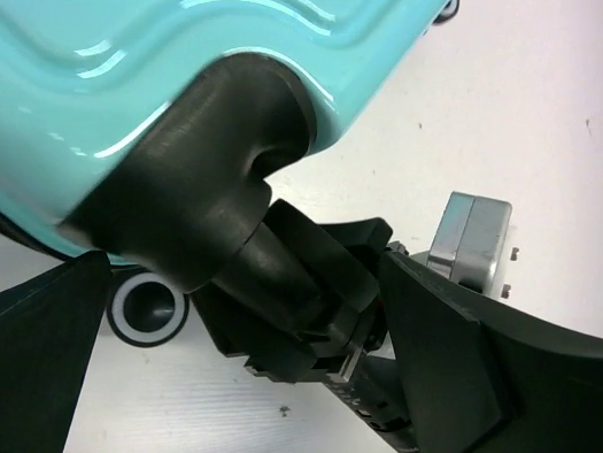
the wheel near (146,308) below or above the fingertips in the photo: below
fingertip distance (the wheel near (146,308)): 169 millimeters
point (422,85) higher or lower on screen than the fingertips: higher
